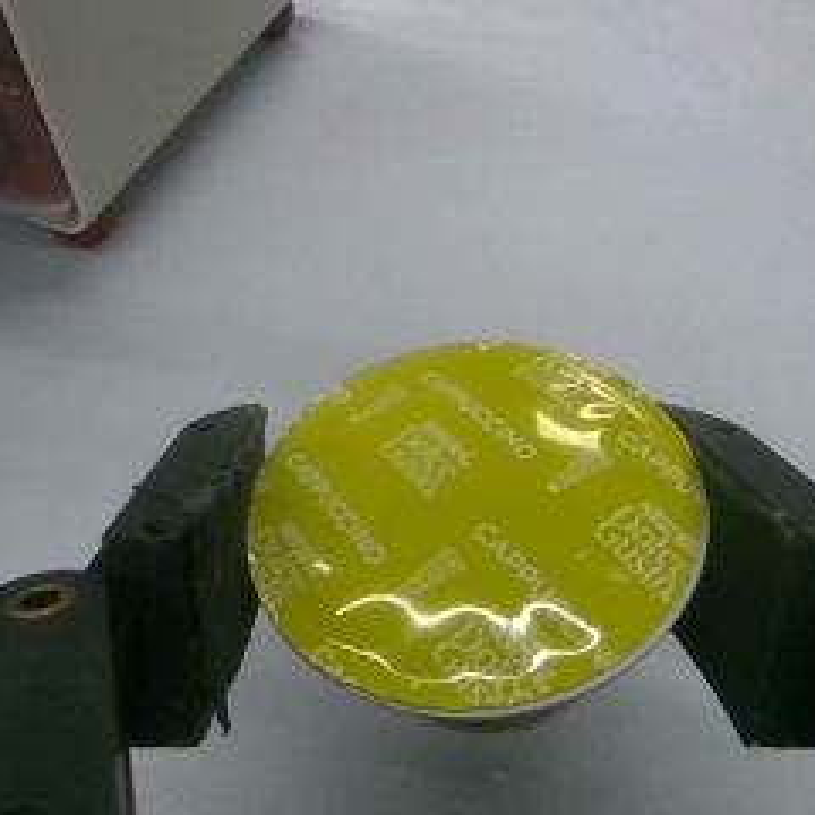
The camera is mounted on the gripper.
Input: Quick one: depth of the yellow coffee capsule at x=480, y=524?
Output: 7.9 cm
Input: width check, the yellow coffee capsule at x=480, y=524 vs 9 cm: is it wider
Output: nope
